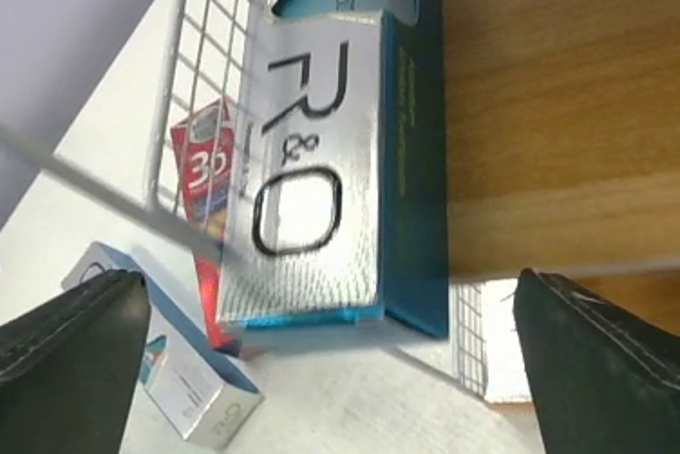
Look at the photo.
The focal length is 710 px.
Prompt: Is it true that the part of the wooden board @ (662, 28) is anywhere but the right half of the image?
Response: no

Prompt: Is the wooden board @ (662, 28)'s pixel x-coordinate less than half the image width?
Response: no

